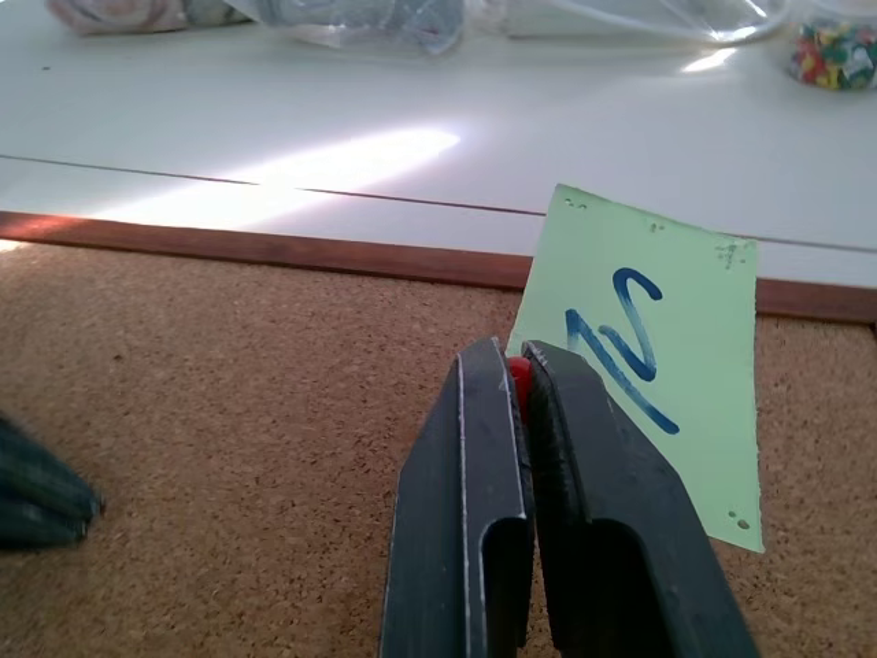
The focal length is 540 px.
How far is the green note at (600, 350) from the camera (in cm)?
15.6
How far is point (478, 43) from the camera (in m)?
0.39
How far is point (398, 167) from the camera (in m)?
0.28
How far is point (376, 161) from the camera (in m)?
0.28
